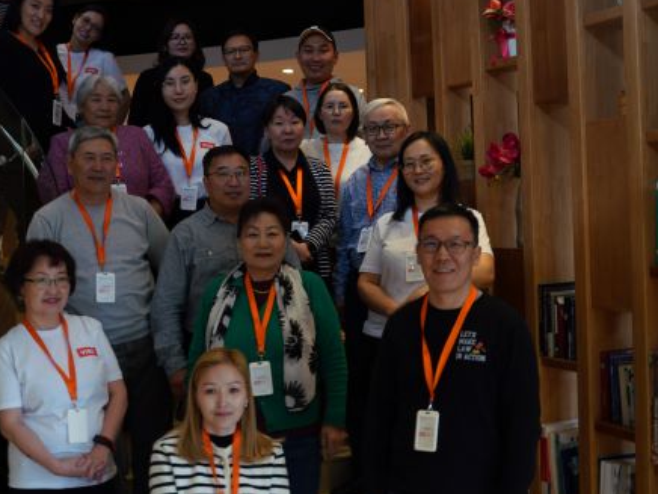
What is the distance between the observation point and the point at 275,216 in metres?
3.86

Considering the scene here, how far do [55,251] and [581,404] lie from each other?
2.12 meters

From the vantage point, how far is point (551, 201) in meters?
5.01

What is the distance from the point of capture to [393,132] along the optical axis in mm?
4783

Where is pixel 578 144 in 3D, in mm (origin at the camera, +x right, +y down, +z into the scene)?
(978, -405, 4612)

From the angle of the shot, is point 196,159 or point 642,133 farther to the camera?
point 196,159

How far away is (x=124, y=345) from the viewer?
419 cm

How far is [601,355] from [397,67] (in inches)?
99.8

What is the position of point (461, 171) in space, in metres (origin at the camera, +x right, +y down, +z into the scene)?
(0.66, -0.38, 5.88)

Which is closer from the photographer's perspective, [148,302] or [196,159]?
[148,302]

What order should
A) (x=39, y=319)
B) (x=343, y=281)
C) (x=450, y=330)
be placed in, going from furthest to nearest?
1. (x=343, y=281)
2. (x=39, y=319)
3. (x=450, y=330)

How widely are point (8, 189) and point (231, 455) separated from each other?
2.00 metres

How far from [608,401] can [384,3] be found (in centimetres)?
304

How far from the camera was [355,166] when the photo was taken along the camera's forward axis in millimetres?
5317

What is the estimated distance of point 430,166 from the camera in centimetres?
427

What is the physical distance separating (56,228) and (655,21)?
2.32m

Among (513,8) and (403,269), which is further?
(513,8)

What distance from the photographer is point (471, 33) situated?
5.59 m

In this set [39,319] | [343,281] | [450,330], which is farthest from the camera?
[343,281]

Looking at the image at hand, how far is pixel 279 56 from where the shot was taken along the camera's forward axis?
1051cm

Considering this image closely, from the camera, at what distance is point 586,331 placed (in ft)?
14.9

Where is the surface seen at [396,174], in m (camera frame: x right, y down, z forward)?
(0.27, -0.30, 4.74)

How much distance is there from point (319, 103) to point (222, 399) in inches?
96.1
